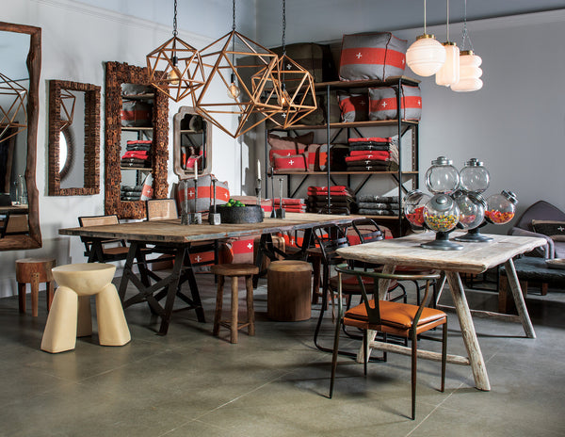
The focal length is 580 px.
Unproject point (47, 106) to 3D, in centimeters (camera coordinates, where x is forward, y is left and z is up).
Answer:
(565, 229, 109)

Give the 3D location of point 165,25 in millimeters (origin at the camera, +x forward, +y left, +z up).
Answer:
(6930, 1400, 2299)

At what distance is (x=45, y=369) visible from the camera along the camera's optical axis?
11.1ft

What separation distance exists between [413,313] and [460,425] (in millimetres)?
568

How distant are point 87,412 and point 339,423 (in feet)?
3.93

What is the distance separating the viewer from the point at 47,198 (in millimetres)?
5723

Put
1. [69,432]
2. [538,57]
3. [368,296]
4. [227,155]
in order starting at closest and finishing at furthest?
[69,432]
[368,296]
[538,57]
[227,155]

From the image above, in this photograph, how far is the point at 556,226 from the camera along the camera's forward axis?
6043 millimetres

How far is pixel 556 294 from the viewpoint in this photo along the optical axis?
18.4ft

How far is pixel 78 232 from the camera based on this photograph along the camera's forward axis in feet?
13.6

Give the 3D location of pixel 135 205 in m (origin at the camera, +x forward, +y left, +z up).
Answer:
(6.50, 1.65, 0.14)

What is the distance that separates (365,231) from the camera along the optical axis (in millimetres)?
7109

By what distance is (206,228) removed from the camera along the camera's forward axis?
434 cm

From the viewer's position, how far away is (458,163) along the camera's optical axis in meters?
7.07

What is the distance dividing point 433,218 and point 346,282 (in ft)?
2.37

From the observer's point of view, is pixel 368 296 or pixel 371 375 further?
pixel 368 296

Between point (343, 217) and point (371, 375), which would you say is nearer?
point (371, 375)

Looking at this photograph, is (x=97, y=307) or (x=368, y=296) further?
(x=368, y=296)

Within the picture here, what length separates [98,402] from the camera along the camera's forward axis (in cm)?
290

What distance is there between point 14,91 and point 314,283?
3263mm

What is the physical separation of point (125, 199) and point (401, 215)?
10.4ft

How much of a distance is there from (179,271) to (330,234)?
2.89 meters

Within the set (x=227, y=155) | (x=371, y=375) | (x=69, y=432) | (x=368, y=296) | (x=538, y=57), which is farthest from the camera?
(x=227, y=155)
